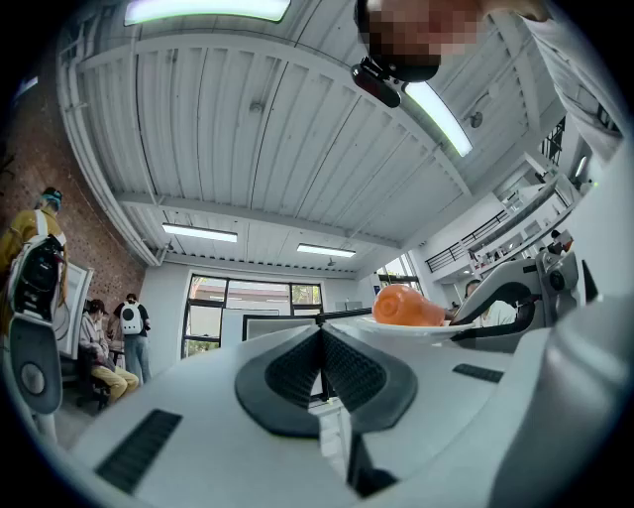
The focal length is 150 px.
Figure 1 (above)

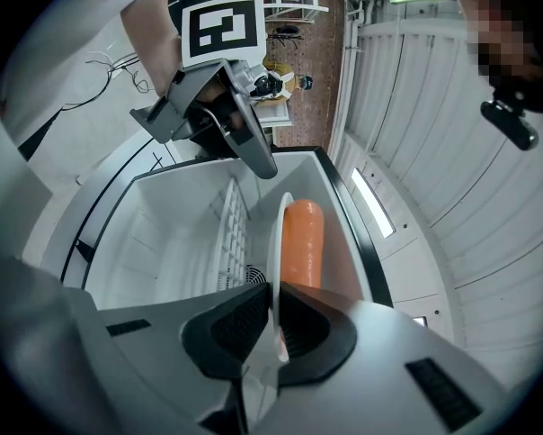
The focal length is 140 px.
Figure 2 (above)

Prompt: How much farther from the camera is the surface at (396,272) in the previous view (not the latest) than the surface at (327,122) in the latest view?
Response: 14.2 feet

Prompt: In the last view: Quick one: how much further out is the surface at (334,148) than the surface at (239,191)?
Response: approx. 7.1 feet

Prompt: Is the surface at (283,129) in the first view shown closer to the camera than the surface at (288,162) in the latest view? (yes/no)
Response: no

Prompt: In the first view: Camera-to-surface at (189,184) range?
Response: approx. 5.0 feet

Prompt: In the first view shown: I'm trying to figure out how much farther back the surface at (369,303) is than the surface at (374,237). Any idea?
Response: approx. 5.7 feet

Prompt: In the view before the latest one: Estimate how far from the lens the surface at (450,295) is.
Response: approx. 23.2 feet

